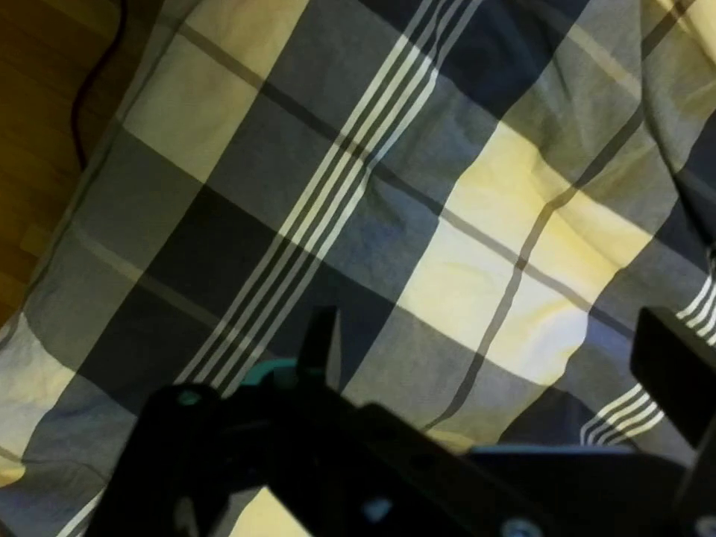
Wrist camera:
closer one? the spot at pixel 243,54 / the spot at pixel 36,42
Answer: spot at pixel 243,54
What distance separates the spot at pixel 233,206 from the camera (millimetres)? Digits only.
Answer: 377
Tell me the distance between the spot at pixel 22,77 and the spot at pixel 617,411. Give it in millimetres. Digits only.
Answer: 1155
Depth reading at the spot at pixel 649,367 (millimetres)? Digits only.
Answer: 147
